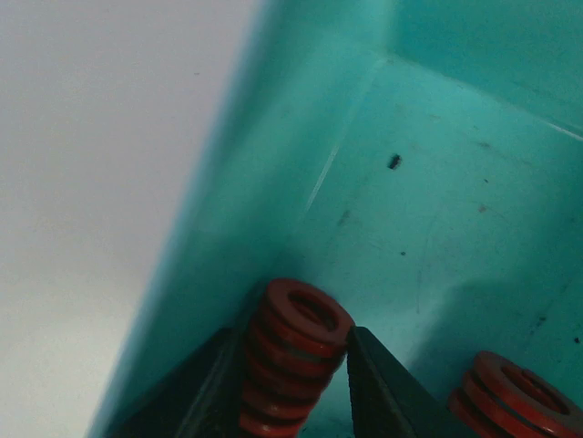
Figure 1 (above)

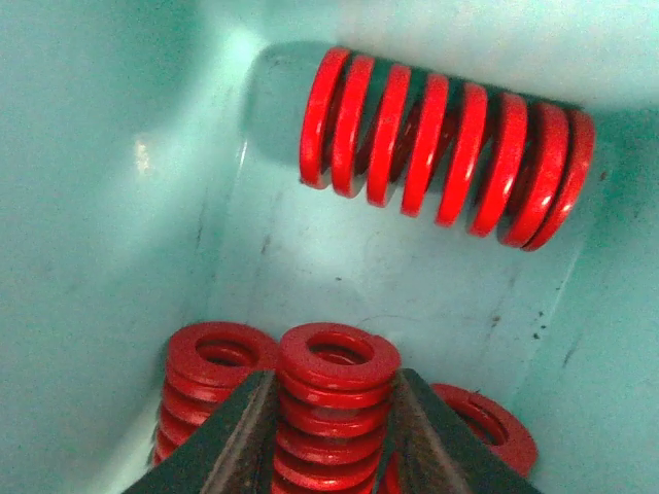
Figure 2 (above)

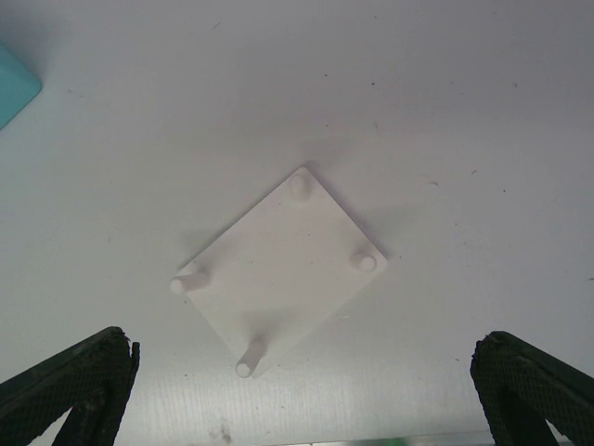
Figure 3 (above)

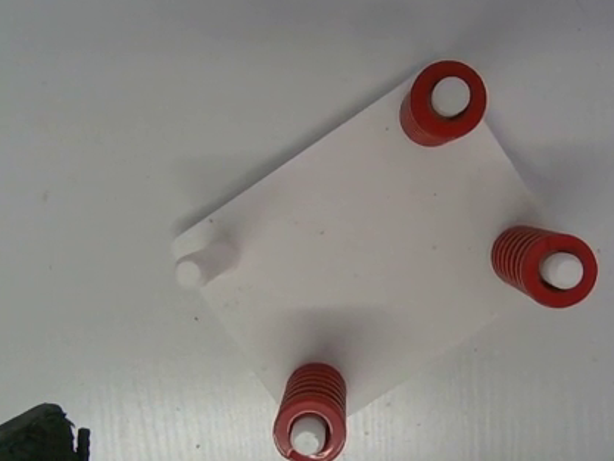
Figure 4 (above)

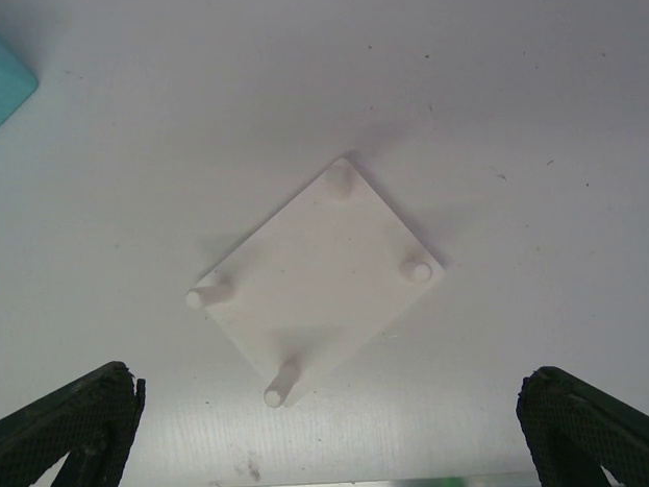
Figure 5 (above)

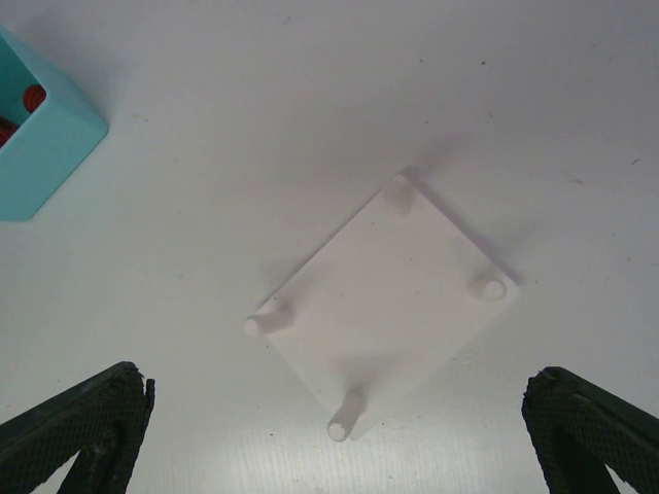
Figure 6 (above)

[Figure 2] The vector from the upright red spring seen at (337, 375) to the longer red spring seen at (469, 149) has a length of 2 inches.
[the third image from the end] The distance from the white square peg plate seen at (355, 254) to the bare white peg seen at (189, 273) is 3 inches.
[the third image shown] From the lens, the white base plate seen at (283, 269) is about 13 inches away.
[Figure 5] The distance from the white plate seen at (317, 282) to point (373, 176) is 4 inches.
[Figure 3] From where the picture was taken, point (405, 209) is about 13 inches away.
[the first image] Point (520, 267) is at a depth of 4 inches.
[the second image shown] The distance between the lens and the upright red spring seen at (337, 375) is 3 inches.
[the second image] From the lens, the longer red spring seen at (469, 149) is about 3 inches away.
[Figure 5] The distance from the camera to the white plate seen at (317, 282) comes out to 12 inches.
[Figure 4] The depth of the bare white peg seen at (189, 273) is 9 inches.
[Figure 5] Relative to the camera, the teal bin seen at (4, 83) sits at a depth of 13 inches.
